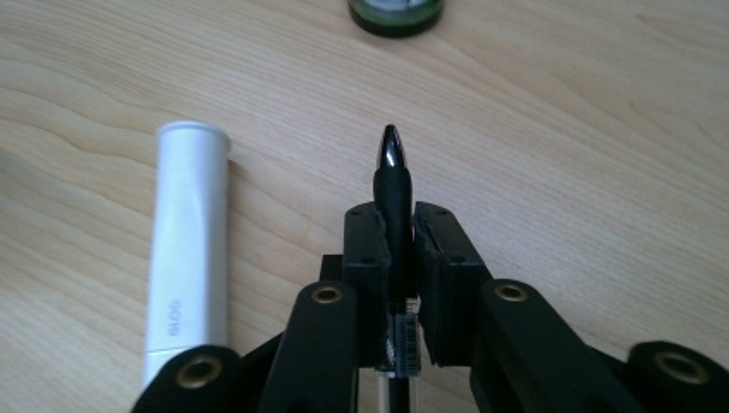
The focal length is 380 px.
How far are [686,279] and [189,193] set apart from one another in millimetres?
179

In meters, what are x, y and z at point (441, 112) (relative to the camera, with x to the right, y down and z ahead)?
(0.034, -0.041, 0.164)

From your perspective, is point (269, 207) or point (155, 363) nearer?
point (155, 363)

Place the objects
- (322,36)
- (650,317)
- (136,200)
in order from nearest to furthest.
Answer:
(650,317)
(136,200)
(322,36)

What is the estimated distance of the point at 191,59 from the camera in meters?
0.18

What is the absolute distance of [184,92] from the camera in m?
0.17

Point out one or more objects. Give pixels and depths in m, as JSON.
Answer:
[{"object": "black pen", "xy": [394, 184], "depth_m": 0.098}, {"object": "white glue stick", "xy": [188, 250], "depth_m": 0.121}]

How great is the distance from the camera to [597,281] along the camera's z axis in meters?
0.14

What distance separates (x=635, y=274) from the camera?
5.33 inches

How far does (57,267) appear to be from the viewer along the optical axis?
14.0 cm

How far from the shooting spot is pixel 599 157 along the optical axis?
0.506 ft

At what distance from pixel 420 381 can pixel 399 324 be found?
0.145ft

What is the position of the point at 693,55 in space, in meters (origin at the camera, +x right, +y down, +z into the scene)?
(0.155, -0.070, 0.174)

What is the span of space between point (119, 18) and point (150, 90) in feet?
0.18

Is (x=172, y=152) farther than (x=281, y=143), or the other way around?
(x=281, y=143)

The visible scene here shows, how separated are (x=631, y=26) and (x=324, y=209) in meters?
0.18

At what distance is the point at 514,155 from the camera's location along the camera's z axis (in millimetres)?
155

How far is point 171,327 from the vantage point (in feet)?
0.36
